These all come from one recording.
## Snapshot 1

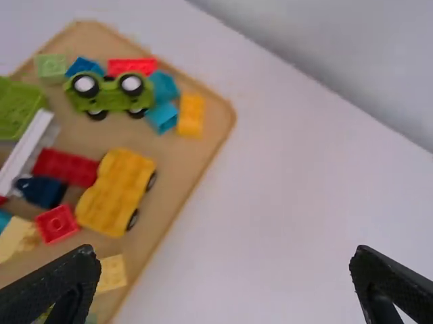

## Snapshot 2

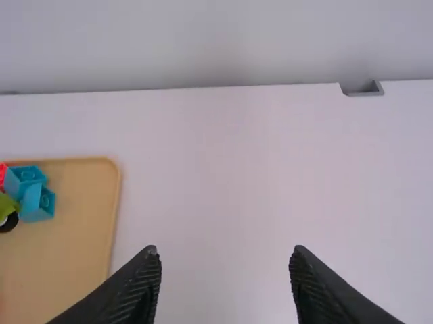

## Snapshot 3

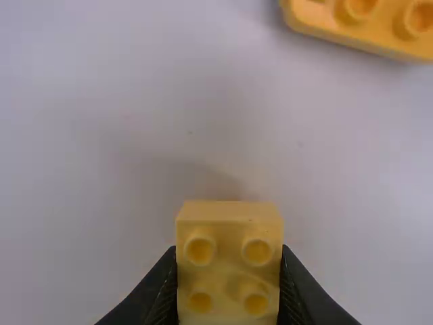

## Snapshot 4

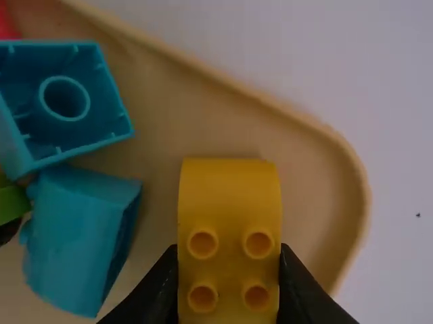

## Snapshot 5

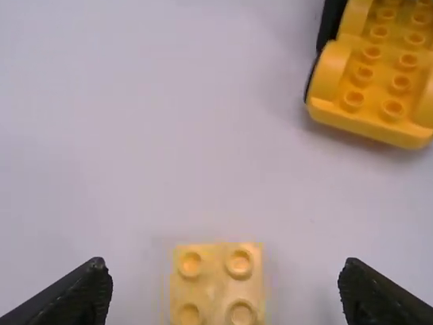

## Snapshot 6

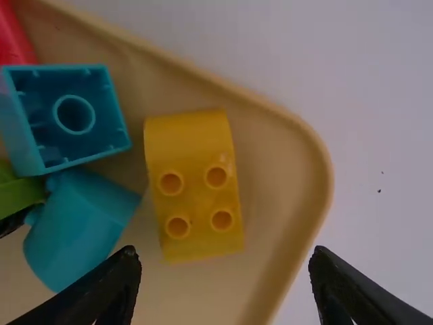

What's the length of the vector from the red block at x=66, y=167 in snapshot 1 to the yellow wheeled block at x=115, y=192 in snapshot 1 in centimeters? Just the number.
6.1
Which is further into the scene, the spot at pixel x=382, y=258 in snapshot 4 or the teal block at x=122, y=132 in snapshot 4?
spot at pixel x=382, y=258 in snapshot 4
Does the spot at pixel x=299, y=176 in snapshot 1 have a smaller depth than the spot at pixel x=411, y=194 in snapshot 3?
Nope.
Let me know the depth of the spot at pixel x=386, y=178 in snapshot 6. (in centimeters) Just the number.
12.9
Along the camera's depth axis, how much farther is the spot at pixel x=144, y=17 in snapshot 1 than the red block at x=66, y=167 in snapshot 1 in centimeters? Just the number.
11.2
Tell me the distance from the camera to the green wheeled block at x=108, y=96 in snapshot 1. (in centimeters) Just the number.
29.8
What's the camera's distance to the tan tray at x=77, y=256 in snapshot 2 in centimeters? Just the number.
28.4
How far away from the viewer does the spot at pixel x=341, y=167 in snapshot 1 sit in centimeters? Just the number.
39.0
